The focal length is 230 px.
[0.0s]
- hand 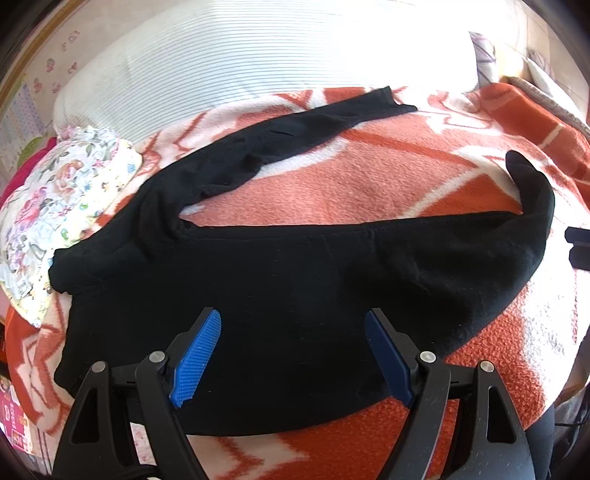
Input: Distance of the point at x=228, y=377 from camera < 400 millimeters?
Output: yes
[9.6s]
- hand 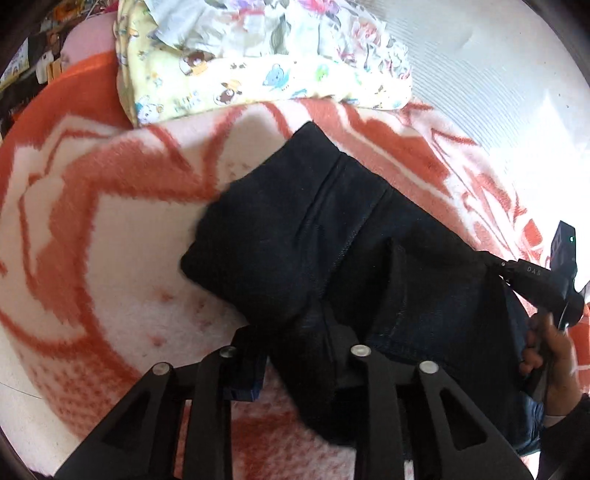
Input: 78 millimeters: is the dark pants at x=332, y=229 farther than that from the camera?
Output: yes
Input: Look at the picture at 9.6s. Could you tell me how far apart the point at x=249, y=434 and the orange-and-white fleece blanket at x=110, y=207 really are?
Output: 173 millimeters
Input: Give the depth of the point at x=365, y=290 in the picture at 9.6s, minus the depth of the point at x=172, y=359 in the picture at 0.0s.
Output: 74 millimeters
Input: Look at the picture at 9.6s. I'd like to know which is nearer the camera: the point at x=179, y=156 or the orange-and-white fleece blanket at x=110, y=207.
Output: the orange-and-white fleece blanket at x=110, y=207
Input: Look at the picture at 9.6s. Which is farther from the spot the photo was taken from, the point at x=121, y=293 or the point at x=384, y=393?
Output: the point at x=121, y=293
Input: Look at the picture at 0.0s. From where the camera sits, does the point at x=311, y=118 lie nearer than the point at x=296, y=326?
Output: no
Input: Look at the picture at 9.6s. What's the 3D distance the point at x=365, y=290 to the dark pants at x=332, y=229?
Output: 47 millimeters
